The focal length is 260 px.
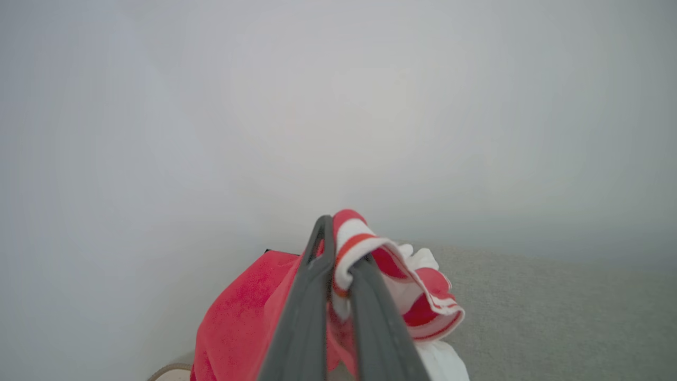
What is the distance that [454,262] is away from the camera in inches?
13.78

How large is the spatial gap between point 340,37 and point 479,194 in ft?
1.015

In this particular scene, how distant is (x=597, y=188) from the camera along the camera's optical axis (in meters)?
0.326

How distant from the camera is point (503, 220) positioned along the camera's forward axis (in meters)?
0.415

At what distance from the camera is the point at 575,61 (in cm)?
25.9

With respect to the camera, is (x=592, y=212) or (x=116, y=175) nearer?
(x=592, y=212)

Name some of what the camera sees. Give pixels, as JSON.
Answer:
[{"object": "garment", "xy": [238, 313]}]

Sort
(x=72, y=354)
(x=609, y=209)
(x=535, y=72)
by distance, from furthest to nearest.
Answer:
1. (x=72, y=354)
2. (x=609, y=209)
3. (x=535, y=72)

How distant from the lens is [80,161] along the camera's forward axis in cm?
38.5

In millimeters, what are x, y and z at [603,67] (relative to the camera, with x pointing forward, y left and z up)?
(253, -276, 119)

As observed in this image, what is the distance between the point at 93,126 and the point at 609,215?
30.16 inches

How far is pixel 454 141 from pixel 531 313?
227mm

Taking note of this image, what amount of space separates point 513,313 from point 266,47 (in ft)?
1.535

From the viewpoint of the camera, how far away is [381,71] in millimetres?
340

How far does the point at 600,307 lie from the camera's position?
270 mm

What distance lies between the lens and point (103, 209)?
422mm

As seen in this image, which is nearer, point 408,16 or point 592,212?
point 408,16

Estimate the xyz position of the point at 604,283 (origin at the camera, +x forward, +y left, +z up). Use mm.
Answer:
(290, -318, -121)
